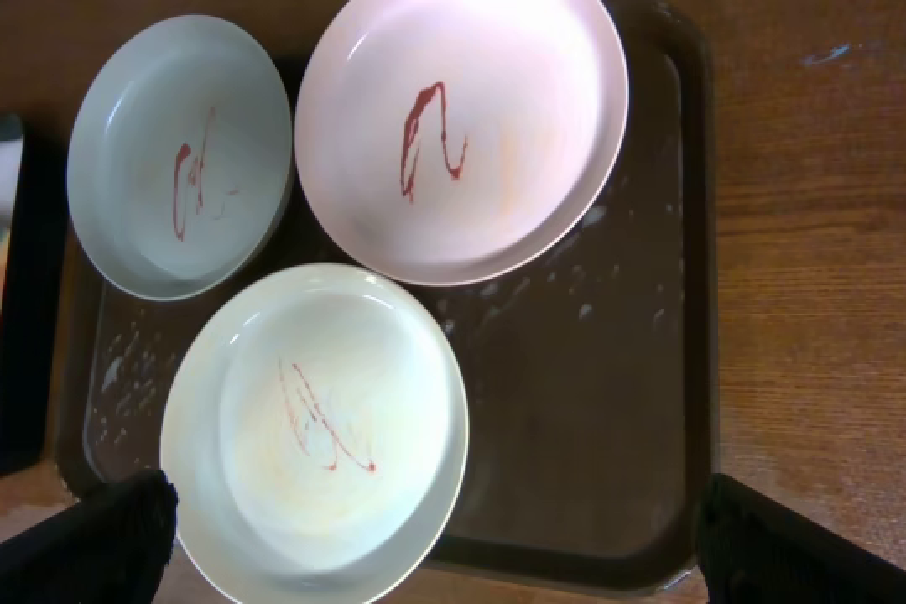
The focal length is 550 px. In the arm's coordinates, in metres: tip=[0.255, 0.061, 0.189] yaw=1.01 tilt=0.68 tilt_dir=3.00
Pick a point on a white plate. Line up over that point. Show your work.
White plate: pixel (314, 435)
Going straight down, the gripper lands at: (554, 435)
Gap right in the image ≈ -0.136 m
Gap up in the image ≈ -0.003 m
Image right, in the arm's axes = (cos(yaw), sin(yaw)) = (cos(1.01), sin(1.01)) = (0.532, 0.847)
Image up, in the arm's axes = (-sin(yaw), cos(yaw)) = (-0.847, 0.532)
Move = gap right × image right + gap up × image up = -0.136 × (0.532, 0.847) + (-0.003) × (-0.847, 0.532) = (-0.070, -0.117) m
New position = tip + move = (0.255, 0.061) + (-0.070, -0.117) = (0.185, -0.056) m
Length of the move = √((-0.070)² + (-0.117)²) = 0.136 m
Lined up before the move (within 0.02 m)? 0.136 ≥ 0.02, so no
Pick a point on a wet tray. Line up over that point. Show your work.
Wet tray: pixel (583, 334)
Going straight down, the gripper lands at: (554, 435)
Gap right in the image ≈ 0.017 m
Gap up in the image ≈ 0.052 m
Image right, in the arm's axes = (cos(yaw), sin(yaw)) = (cos(1.01), sin(1.01)) = (0.532, 0.847)
Image up, in the arm's axes = (-sin(yaw), cos(yaw)) = (-0.847, 0.532)
Move = gap right × image right + gap up × image up = 0.017 × (0.532, 0.847) + 0.052 × (-0.847, 0.532) = (-0.035, 0.042) m
New position = tip + move = (0.255, 0.061) + (-0.035, 0.042) = (0.220, 0.103) m
Length of the move = √((-0.035)² + 0.042²) = 0.055 m
Lined up before the move (within 0.02 m)? 0.055 ≥ 0.02, so no
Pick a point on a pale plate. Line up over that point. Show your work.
Pale plate: pixel (463, 98)
Going straight down, the gripper lands at: (554, 435)
Gap right in the image ≈ -0.043 m
Gap up in the image ≈ 0.188 m
Image right, in the arm's axes = (cos(yaw), sin(yaw)) = (cos(1.01), sin(1.01)) = (0.532, 0.847)
Image up, in the arm's axes = (-sin(yaw), cos(yaw)) = (-0.847, 0.532)
Move = gap right × image right + gap up × image up = -0.043 × (0.532, 0.847) + 0.188 × (-0.847, 0.532) = (-0.182, 0.064) m
New position = tip + move = (0.255, 0.061) + (-0.182, 0.064) = (0.073, 0.125) m
Length of the move = √((-0.182)² + 0.064²) = 0.193 m
Lined up before the move (within 0.02 m)? 0.193 ≥ 0.02, so no
